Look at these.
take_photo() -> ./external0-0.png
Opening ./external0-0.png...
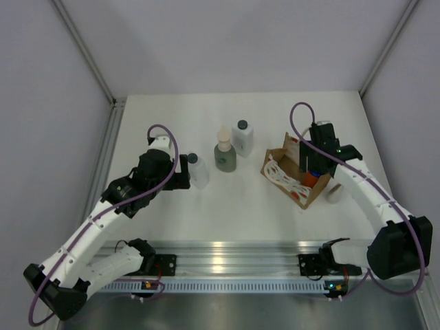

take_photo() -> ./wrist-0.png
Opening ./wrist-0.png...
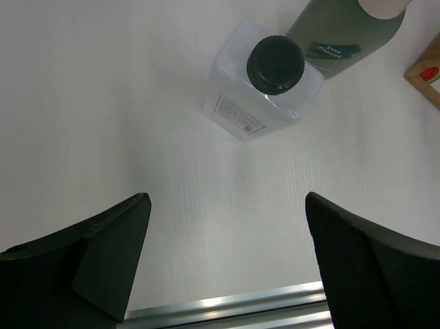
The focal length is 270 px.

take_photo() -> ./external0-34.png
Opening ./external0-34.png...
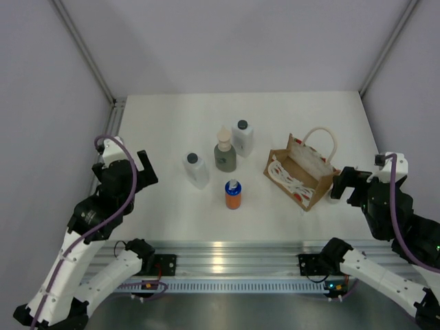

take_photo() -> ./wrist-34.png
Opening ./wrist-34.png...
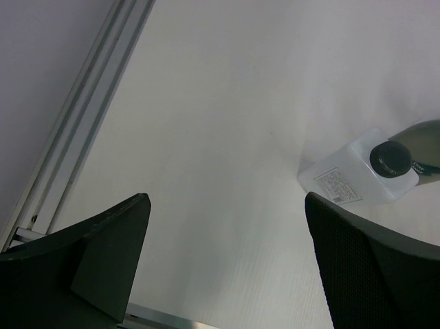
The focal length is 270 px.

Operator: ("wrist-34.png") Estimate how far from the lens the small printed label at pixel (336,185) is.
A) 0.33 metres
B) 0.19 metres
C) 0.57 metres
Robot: A) 0.33 metres
